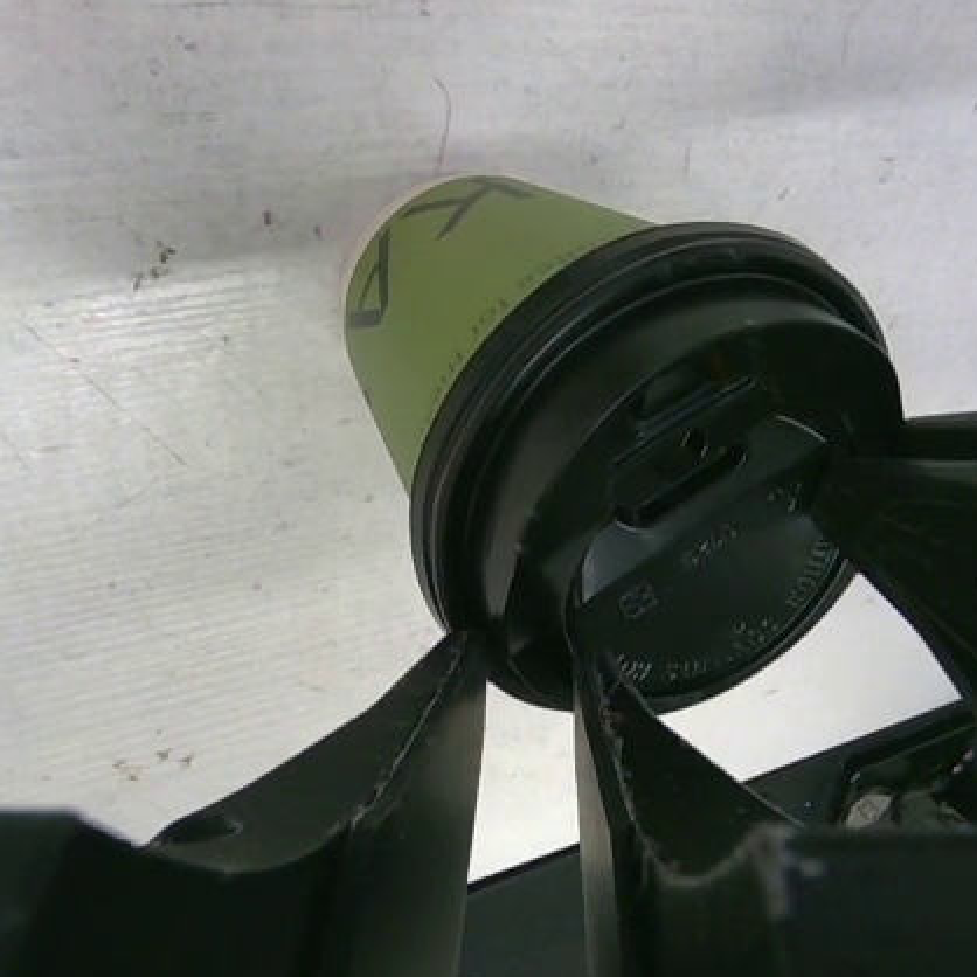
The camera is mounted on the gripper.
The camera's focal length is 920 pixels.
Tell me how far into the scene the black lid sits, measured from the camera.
The distance between the lens and the black lid is 13.0 cm.

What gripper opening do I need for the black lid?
In reality, the black lid is 8.0 cm wide.

